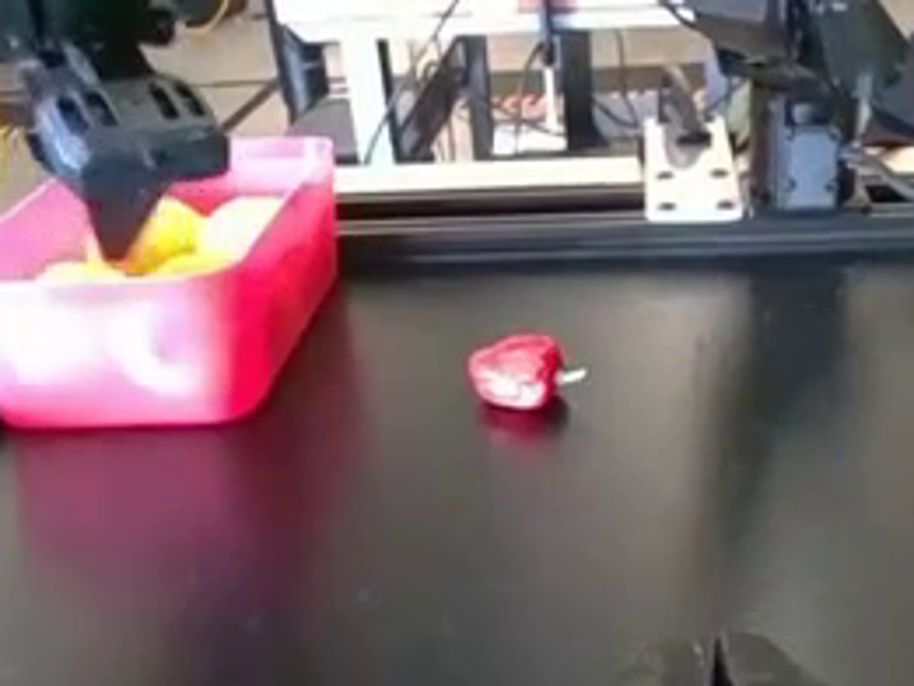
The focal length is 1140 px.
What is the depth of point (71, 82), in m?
0.378
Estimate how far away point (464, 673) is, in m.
0.329
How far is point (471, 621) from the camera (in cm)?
34.9
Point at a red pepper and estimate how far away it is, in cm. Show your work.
Location: (516, 365)
Opposite edges: (471, 371), (562, 371)
Apparent span = 562 - 471 = 91 px
Actual span ≈ 3.7 cm
Distance = focal length × actual span / apparent span = 1140 × 3.7 / 91 = 46.4 cm
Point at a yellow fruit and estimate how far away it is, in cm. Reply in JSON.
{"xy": [180, 239], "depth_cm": 52.4}
